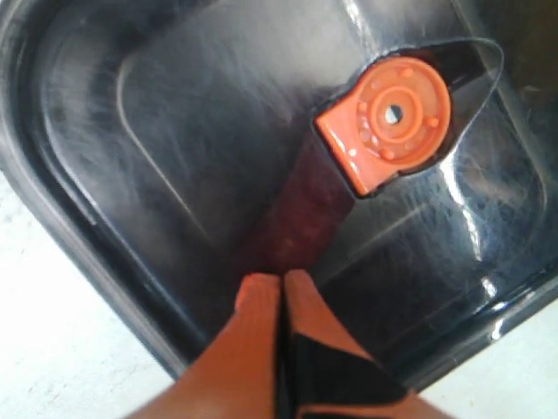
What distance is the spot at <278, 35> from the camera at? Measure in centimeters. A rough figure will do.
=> About 16 centimeters.
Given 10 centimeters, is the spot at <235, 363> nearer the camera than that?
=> Yes.
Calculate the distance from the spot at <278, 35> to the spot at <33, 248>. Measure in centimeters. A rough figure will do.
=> About 13 centimeters.
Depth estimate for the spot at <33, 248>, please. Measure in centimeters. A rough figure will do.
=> About 18 centimeters.
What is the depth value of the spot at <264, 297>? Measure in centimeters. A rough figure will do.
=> About 10 centimeters.
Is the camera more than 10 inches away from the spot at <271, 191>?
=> No.
